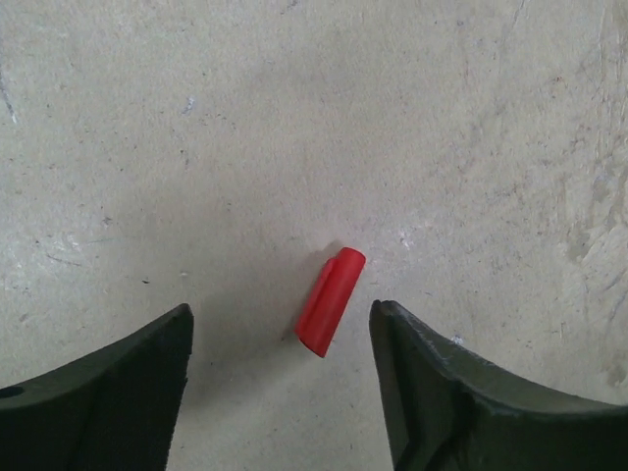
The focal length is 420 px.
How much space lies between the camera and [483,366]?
0.307 ft

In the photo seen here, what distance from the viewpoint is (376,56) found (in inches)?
6.62

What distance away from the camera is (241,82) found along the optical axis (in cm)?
15.5

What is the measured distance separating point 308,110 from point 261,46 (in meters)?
0.03

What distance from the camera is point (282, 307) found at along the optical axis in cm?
16.9

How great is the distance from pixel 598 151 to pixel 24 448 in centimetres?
24.4

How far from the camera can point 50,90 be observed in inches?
5.42

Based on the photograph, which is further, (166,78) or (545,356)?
(545,356)

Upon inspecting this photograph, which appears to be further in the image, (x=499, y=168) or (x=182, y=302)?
(x=499, y=168)

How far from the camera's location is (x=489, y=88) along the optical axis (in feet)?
0.61

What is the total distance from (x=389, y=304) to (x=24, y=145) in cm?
14.4

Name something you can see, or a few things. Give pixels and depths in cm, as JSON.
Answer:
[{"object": "red marker cap", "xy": [331, 299], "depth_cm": 16.7}]

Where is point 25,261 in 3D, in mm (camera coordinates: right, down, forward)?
(-98, 9, 141)

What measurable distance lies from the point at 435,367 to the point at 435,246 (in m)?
0.10

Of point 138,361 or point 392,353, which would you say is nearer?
point 138,361

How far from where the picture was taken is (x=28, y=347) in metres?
0.14

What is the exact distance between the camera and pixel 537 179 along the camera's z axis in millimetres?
197

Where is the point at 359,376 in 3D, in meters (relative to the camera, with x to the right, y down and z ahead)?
(0.020, 0.061, 0.183)
